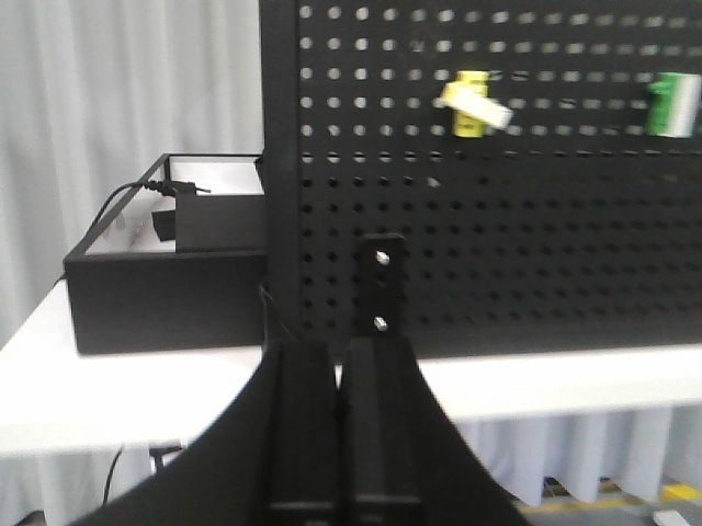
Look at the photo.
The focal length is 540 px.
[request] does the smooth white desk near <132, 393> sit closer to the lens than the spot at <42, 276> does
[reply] Yes.
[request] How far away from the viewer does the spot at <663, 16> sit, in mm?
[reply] Approximately 321 mm.
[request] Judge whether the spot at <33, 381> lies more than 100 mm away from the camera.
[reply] Yes.
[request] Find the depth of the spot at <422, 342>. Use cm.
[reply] 36.9 cm.
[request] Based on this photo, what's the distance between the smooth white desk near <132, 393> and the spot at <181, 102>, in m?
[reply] Somewhere around 0.770 m.
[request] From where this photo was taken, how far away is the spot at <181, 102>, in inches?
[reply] I'd say 39.6 in.
